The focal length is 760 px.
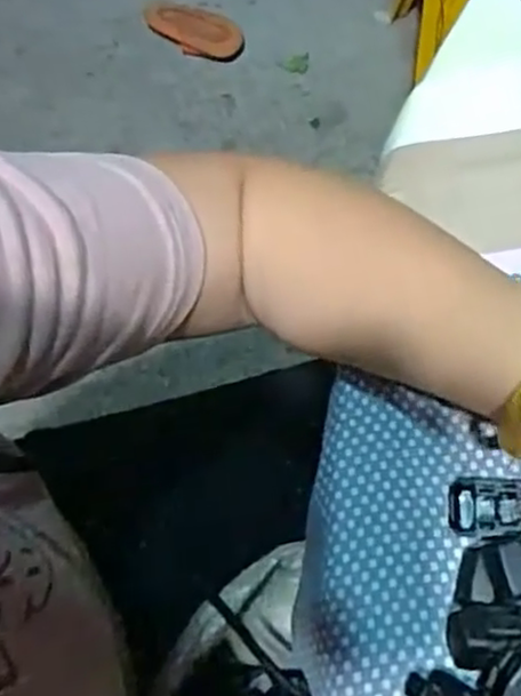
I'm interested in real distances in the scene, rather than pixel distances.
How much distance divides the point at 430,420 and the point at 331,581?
0.074 meters

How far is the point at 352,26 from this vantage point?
1534 millimetres

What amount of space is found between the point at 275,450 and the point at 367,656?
1.085 feet

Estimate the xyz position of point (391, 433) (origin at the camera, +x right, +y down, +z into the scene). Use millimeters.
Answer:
(57, 35, 335)

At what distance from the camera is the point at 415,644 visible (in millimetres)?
306

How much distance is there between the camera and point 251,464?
637mm

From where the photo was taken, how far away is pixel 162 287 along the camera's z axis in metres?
0.298

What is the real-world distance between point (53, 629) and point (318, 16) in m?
1.497

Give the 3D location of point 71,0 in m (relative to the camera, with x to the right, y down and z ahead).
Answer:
(-0.446, -0.812, 1.733)

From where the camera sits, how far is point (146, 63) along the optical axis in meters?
1.531

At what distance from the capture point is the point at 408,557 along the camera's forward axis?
0.318m

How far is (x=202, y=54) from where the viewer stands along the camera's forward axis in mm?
1496

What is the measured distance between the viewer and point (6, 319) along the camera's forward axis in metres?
0.257

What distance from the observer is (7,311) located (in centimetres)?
25.7

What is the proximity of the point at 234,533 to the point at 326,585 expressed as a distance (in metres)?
0.316

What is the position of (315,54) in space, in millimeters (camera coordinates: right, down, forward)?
(116, -644, 1587)

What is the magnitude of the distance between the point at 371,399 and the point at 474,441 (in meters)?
0.047
